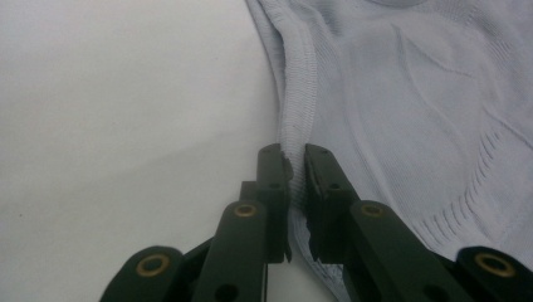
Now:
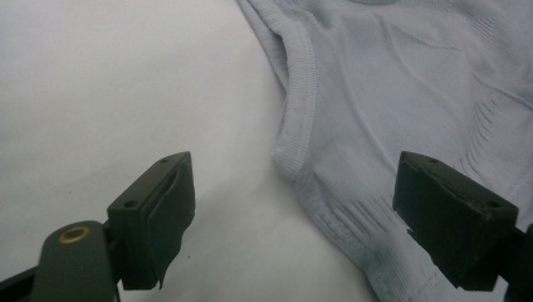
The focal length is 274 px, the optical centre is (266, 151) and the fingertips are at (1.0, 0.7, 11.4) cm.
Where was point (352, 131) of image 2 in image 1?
[349, 158]
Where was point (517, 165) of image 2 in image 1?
[511, 207]
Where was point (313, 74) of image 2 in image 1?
[314, 89]
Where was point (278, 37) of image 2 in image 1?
[279, 36]
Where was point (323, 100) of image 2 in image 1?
[321, 119]
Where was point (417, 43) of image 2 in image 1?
[431, 63]
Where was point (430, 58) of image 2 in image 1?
[442, 82]
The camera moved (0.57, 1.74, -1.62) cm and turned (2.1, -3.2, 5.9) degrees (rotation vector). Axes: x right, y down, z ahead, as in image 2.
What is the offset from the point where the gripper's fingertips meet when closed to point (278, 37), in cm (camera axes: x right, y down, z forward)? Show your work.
Match in image 1: (279, 36)
Lens distortion: small
With the camera's turn undone = (279, 36) rotated by (-2.1, 3.2, -5.9) degrees = (283, 46)
Shift in y = 46 - 37 = 9 px, too small to triangulate
Depth by eye ~ 17.9 cm
Right of the camera = (x - centre x) * depth / focal length = (278 - 266) * 17.9 / 274 = 0.8 cm
Down from the camera = (y - centre y) * depth / focal length = (37 - 151) * 17.9 / 274 = -7.4 cm
From the fingertips = (right, down, depth) - fingertips = (0.8, -7.4, 17.9) - (1.0, 0.7, 11.4) = (-0.2, -8.1, 6.5) cm
If I closed now, would that point be between the fingertips? no
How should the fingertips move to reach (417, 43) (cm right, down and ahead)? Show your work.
Match in image 1: (431, 63)
Lens distortion: small
With the camera's turn undone = (431, 63) rotated by (-2.1, 3.2, -5.9) degrees = (441, 53)
Shift in x = 441 - 417 = 24 px
Pixels from centre = 441 - 266 = 175 px
Depth = (focal length * move right - pixels from centre * move ahead) / shift = (274 * 0.57 - 175 * (-1.62)) / 24 = (156.18 - (-283.5)) / 24 = 439.68 / 24 = 18.3 cm
Right of the camera = (x - centre x) * depth / focal length = (417 - 266) * 18.3 / 274 = 10.1 cm
Down from the camera = (y - centre y) * depth / focal length = (43 - 151) * 18.3 / 274 = -7.2 cm
From the fingertips = (right, down, depth) - fingertips = (10.1, -7.2, 18.3) - (1.0, 0.7, 11.4) = (9.1, -7.9, 6.9) cm
If I closed now, would that point be between the fingertips? no
